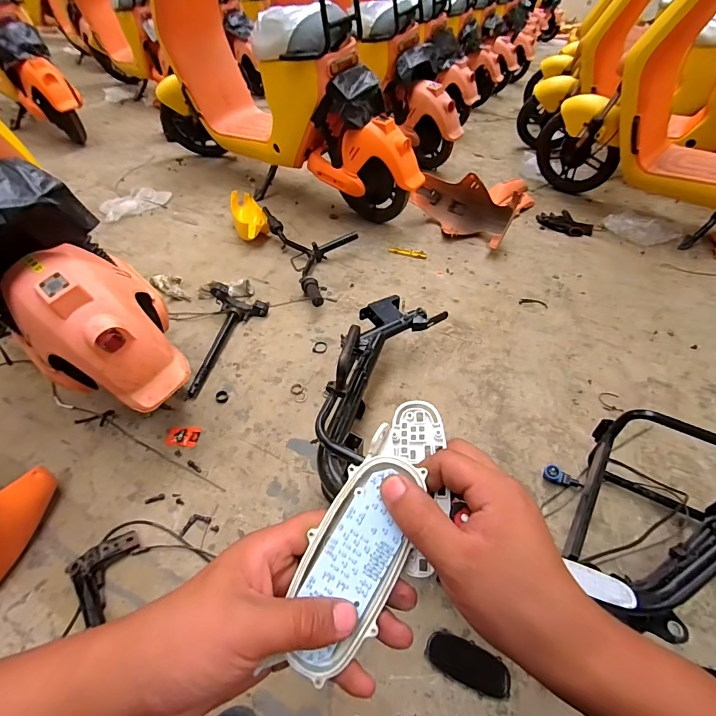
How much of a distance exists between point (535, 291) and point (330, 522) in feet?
4.348

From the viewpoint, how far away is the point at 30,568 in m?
0.701

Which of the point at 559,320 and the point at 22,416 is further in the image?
the point at 559,320

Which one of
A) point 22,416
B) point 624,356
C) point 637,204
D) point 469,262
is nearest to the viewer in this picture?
point 22,416

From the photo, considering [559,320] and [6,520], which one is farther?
[559,320]

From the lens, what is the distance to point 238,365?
107.5 cm

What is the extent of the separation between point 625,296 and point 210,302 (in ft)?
4.580

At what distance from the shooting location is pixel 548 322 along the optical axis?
1.256m

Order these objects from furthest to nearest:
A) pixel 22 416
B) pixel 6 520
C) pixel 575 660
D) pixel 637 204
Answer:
pixel 637 204, pixel 22 416, pixel 6 520, pixel 575 660

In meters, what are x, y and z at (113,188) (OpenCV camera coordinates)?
(-1.165, -0.810, 1.871)

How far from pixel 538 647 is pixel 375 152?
4.964 feet

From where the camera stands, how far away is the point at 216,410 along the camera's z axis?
3.192 feet

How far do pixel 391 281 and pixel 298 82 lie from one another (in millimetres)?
757

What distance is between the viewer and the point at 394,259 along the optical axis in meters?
1.502

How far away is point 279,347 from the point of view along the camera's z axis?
3.759 feet

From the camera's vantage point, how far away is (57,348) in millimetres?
678

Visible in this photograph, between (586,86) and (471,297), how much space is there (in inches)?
56.84

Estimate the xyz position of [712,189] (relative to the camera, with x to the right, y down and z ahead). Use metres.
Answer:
(1.354, -0.644, 1.499)

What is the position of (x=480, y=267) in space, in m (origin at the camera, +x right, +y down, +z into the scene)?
(0.454, -0.339, 1.461)

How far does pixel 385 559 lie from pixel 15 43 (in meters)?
2.906

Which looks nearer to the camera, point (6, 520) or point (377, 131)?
point (6, 520)

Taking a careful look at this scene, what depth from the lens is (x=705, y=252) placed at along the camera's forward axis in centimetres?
153.8

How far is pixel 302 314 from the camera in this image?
1.242 metres
